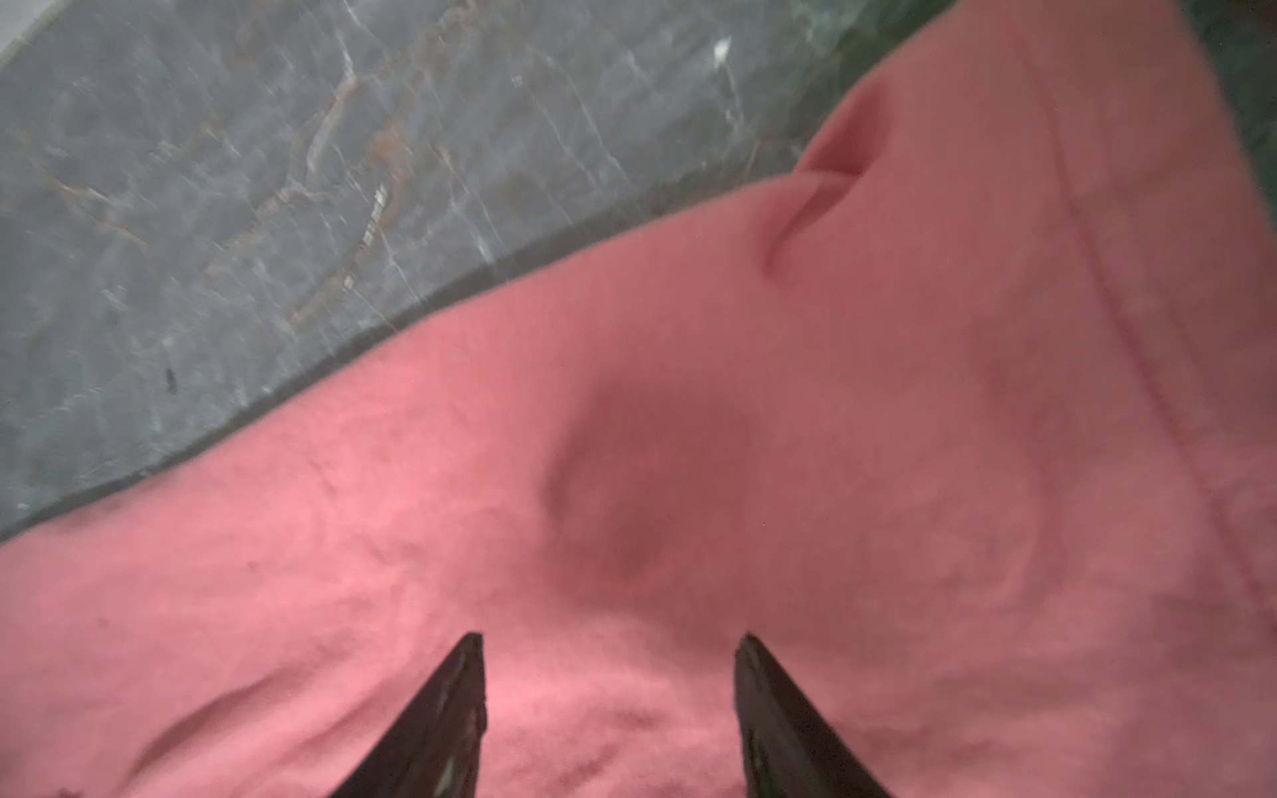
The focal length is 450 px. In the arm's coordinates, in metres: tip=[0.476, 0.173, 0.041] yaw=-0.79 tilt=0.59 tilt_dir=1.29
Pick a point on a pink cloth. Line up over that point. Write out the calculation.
Pink cloth: pixel (880, 417)
Where the gripper would land: (630, 615)
Gap right in the image ≈ 0.057 m
Gap up in the image ≈ 0.046 m
Image right, in the arm's axes = (cos(yaw), sin(yaw)) = (cos(-0.79), sin(-0.79)) = (0.704, -0.710)
Image up, in the arm's axes = (-sin(yaw), cos(yaw)) = (0.710, 0.704)
Move = gap right × image right + gap up × image up = 0.057 × (0.704, -0.710) + 0.046 × (0.710, 0.704) = (0.073, -0.008) m
Goal = tip + move = (0.476, 0.173) + (0.073, -0.008) = (0.549, 0.165) m
Length of the move = √(0.073² + (-0.008)²) = 0.073 m
Already lined up (within 0.02 m)? 0.073 ≥ 0.02, so no
